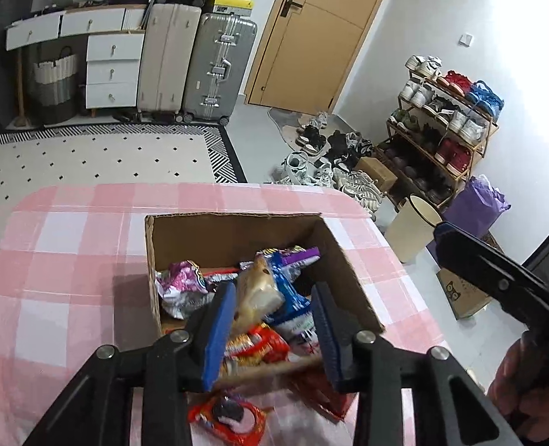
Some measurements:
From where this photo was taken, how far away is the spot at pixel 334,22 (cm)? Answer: 217
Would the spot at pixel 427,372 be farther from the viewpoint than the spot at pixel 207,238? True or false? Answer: False
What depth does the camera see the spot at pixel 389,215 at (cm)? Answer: 188
